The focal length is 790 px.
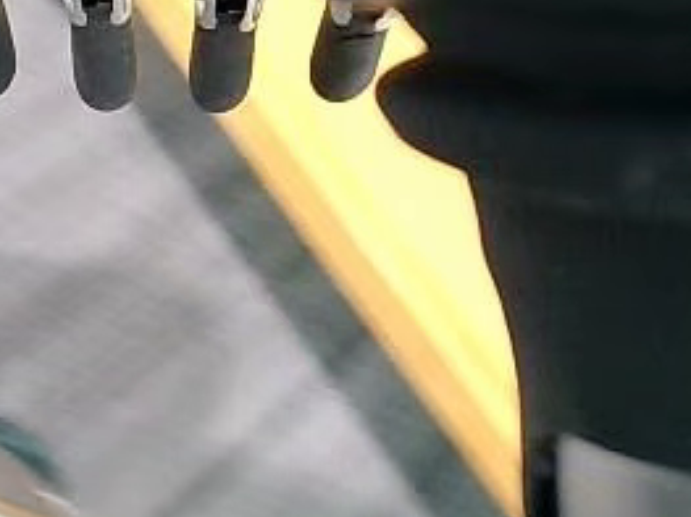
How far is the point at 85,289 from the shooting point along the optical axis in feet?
1.895

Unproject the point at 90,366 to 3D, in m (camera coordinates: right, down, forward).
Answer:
(-0.189, 0.081, 0.565)

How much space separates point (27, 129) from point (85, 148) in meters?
0.048

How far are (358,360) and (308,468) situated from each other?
0.324ft

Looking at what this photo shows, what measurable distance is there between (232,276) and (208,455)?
14.1cm

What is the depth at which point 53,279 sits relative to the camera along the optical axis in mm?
568

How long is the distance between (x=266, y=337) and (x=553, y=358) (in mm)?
582

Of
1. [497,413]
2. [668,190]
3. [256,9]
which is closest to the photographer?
[668,190]

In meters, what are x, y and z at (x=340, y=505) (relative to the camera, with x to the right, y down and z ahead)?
(-0.008, 0.191, 0.632)

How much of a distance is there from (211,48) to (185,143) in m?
0.494

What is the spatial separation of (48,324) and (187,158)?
0.182 metres

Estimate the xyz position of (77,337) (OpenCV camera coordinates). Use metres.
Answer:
(-0.200, 0.060, 0.566)

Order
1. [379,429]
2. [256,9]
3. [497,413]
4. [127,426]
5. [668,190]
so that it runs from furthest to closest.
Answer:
[379,429] > [127,426] > [497,413] > [256,9] > [668,190]

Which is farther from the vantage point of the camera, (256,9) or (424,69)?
(256,9)

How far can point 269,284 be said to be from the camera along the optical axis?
0.652 m

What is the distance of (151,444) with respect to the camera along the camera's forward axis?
573mm

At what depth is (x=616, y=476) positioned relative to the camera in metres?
0.065

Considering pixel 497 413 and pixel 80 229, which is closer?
pixel 497 413

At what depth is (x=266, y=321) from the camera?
64.3 cm

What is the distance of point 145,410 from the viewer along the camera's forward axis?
0.577 meters

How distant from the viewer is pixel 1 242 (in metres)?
0.556

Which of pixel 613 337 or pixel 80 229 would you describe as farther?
pixel 80 229

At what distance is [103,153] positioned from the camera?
0.611 meters
